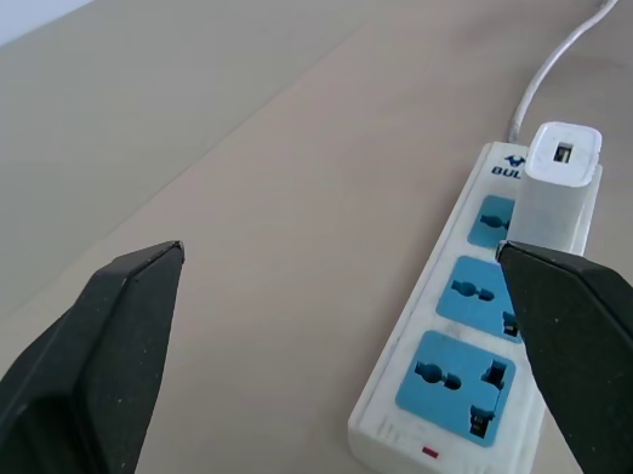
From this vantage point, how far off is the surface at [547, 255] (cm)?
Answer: 9.0 cm or so.
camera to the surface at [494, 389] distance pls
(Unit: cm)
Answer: About 16.7 cm from the camera.
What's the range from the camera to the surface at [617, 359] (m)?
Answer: Roughly 0.068 m.
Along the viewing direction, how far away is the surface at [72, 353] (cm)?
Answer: It's about 6.0 cm away.
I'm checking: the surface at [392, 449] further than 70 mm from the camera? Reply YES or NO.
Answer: YES
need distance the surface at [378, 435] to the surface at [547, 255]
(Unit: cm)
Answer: approx 10.1 cm
